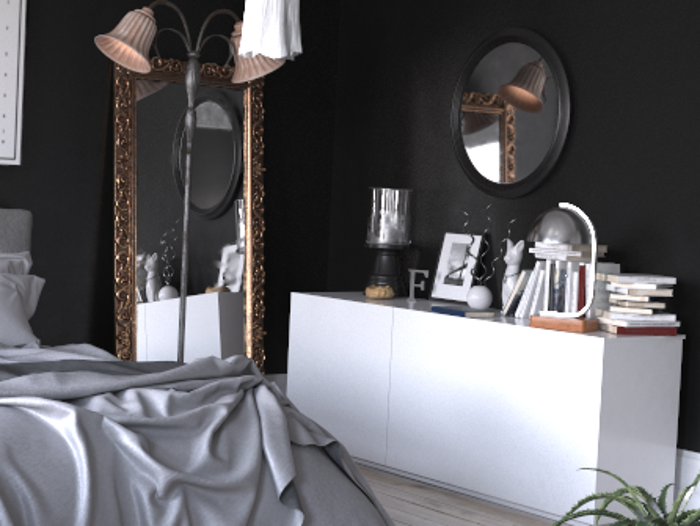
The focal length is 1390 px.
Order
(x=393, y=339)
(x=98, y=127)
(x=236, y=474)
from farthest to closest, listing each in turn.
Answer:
(x=98, y=127) > (x=393, y=339) > (x=236, y=474)

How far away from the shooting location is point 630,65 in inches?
271

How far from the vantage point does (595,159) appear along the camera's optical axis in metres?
7.05

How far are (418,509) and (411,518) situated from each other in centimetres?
21

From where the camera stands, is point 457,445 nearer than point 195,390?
No

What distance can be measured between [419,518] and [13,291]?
2279mm

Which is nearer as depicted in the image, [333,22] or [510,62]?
[510,62]

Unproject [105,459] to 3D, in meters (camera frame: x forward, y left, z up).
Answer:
(4.89, 0.85, -0.68)

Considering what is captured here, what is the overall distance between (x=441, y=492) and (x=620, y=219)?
1.63m

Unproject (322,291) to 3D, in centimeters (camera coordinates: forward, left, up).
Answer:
(883, 17, -18)

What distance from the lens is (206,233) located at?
8.14 m

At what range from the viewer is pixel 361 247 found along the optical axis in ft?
28.1

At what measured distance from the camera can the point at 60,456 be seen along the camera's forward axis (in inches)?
189

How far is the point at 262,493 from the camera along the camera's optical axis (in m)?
5.14

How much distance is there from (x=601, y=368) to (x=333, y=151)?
3156 millimetres

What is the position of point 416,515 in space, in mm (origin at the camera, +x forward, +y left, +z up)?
(6430, -310, -1168)

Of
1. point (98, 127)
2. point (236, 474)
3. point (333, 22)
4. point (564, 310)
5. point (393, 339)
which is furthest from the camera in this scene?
point (333, 22)

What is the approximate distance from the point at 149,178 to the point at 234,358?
242 centimetres

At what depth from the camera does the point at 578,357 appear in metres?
6.26

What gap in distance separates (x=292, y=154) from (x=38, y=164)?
5.51ft

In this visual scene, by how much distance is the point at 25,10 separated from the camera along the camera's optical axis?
24.4ft

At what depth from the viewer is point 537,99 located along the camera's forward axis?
7339mm

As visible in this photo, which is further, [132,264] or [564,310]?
[132,264]
